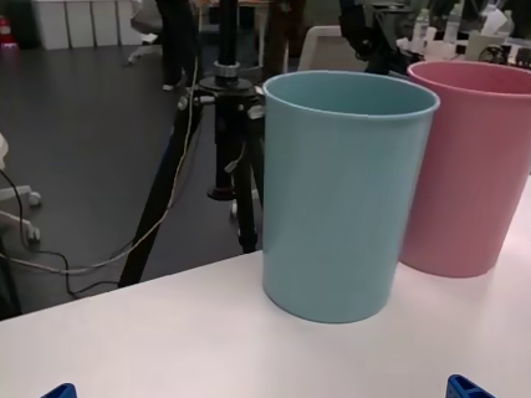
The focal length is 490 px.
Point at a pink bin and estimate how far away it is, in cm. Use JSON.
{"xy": [480, 180], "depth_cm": 52.5}
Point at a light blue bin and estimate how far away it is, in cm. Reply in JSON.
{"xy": [336, 205], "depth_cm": 43.9}
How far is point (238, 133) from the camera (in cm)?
88.9
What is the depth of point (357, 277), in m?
0.488
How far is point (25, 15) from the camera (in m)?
5.657
